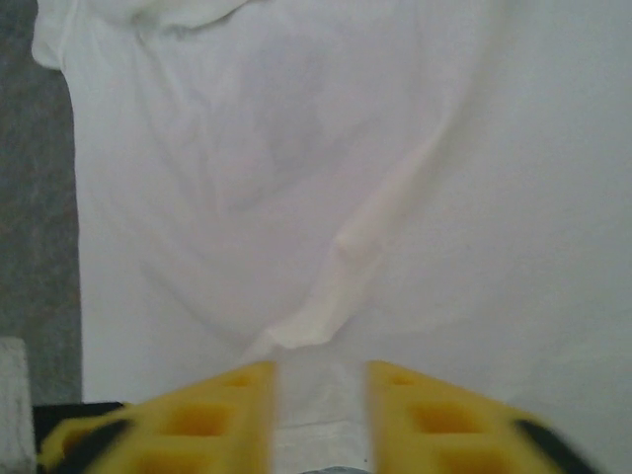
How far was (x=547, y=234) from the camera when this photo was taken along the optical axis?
0.556 feet

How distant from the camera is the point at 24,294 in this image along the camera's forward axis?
1.243 ft

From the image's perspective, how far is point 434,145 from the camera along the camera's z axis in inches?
7.90

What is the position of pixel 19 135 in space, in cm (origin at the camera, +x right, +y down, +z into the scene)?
(-34.8, -11.3, 44.2)

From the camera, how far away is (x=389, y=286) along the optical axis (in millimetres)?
200

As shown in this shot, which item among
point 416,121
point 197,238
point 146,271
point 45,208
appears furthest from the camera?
point 45,208

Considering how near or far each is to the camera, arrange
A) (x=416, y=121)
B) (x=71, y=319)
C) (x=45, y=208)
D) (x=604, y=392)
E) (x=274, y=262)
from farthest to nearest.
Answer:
1. (x=45, y=208)
2. (x=71, y=319)
3. (x=274, y=262)
4. (x=416, y=121)
5. (x=604, y=392)

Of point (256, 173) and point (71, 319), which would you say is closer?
point (256, 173)

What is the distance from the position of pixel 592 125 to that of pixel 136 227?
1.001ft

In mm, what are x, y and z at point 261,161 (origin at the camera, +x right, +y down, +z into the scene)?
(-39, -48, 256)

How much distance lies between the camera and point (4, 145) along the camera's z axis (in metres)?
0.46

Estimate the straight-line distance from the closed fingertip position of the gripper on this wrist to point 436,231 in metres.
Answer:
0.12

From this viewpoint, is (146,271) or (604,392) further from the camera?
(146,271)

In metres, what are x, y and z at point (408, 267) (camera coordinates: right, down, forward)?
(0.045, 0.017, 0.197)

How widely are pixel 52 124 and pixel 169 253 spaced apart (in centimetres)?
24.9

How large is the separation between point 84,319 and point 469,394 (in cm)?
34.3

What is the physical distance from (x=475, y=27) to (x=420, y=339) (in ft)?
0.54

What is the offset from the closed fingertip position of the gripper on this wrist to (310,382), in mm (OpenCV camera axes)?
(-6, 47, 120)

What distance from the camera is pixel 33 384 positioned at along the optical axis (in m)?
0.35

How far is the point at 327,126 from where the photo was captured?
0.23 meters

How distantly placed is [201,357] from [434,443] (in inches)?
8.78

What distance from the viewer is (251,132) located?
0.27 m

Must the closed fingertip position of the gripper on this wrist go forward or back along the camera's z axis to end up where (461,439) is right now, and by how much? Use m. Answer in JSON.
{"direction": "back", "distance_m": 0.034}

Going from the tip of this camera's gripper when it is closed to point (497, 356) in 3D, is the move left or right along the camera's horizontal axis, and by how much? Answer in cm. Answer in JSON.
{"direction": "right", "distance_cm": 7.9}

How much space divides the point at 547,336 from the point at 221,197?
0.21 meters

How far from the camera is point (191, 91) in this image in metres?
0.30

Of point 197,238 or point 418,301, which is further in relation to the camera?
point 197,238
